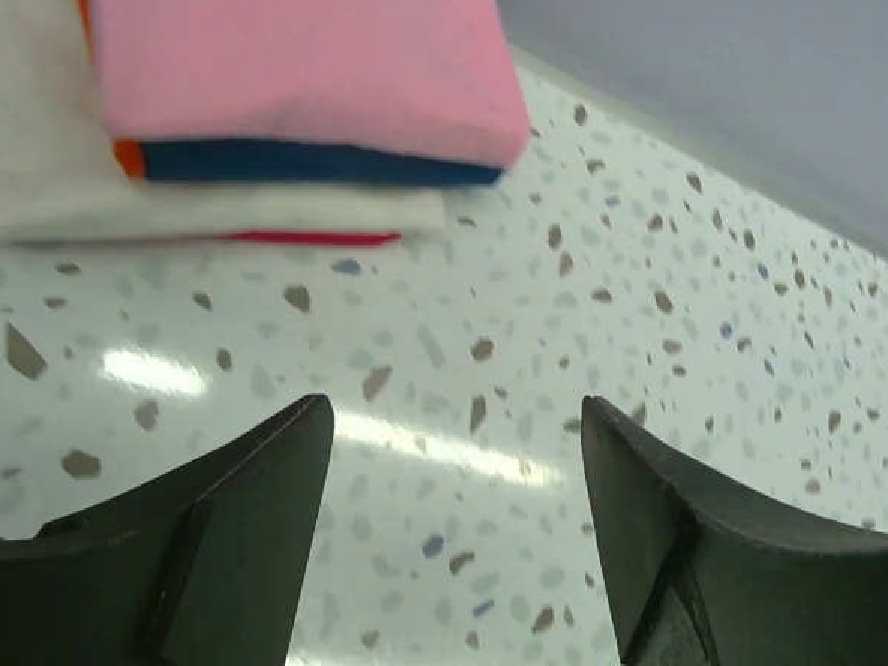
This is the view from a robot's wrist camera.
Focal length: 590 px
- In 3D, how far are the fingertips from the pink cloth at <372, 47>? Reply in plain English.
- Distance from the fingertips to the pink cloth at <372, 47>: 0.224 m.
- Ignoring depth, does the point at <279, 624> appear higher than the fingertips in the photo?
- No.
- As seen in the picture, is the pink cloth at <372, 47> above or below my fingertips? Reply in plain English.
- In the picture, the pink cloth at <372, 47> is above the fingertips.
